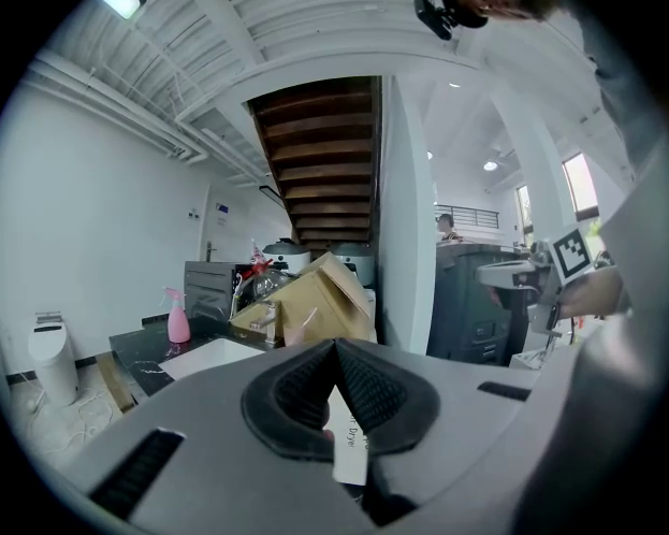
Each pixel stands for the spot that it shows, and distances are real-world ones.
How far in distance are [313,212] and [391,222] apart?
1.209 meters

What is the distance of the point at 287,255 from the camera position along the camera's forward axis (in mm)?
1602

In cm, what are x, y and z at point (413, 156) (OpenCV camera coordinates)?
(44.6, -61.8, 73.8)

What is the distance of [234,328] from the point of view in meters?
0.671

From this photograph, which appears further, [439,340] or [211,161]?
[211,161]

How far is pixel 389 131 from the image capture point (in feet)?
4.272

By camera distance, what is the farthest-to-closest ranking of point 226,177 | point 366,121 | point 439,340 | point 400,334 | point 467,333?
point 226,177, point 366,121, point 400,334, point 439,340, point 467,333

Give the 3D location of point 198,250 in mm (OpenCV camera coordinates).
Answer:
(-2133, -244, 2077)

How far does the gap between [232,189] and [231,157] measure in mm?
969

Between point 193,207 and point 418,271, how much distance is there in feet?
9.652

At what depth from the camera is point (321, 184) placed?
1965 mm

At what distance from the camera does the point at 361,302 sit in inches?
23.64

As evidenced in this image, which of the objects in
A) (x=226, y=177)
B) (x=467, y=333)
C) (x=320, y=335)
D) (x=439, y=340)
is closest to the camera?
(x=320, y=335)

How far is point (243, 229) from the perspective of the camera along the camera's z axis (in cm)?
307.2

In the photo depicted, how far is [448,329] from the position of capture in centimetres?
78.1

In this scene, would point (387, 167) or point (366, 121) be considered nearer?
point (366, 121)

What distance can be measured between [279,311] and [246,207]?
10.842 feet

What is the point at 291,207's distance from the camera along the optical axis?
230.1 centimetres

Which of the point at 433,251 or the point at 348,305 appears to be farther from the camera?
the point at 433,251

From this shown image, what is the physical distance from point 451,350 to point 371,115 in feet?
6.614

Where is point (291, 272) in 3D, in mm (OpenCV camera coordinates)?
(-437, 50, 1614)

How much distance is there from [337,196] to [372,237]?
0.917 meters

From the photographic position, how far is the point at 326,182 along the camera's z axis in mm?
1911
